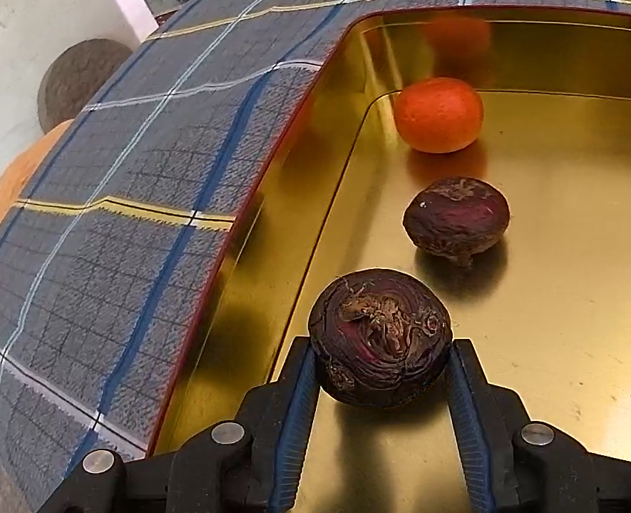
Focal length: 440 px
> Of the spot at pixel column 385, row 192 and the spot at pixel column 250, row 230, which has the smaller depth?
the spot at pixel column 250, row 230
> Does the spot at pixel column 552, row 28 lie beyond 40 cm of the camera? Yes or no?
no
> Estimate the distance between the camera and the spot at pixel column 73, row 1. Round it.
123 cm
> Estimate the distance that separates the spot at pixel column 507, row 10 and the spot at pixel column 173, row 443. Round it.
20 cm
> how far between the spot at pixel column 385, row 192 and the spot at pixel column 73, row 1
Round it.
168 cm
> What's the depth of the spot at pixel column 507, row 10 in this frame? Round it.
15 cm
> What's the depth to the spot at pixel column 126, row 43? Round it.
150 cm
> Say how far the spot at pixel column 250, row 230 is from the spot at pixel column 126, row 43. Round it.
177 cm
